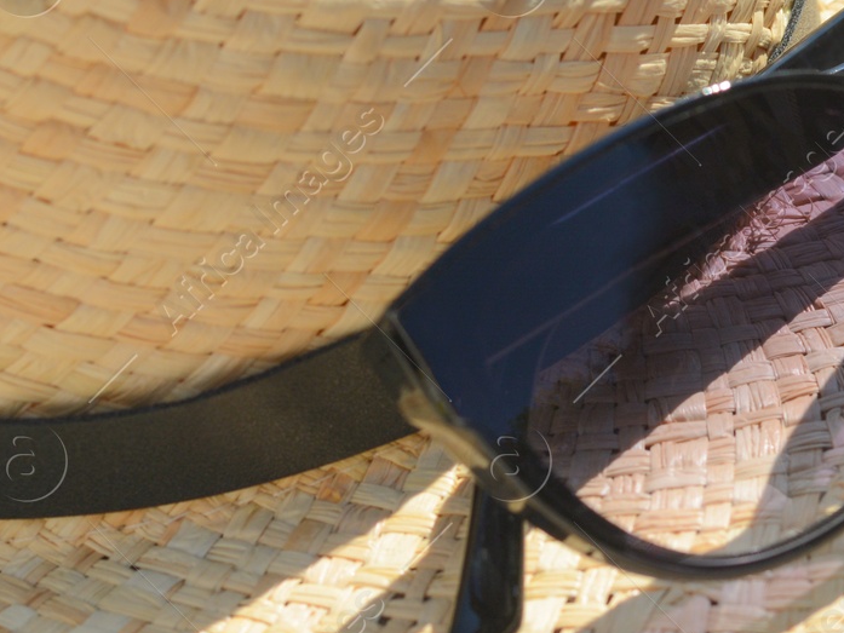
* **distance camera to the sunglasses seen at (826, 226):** 0.316 metres
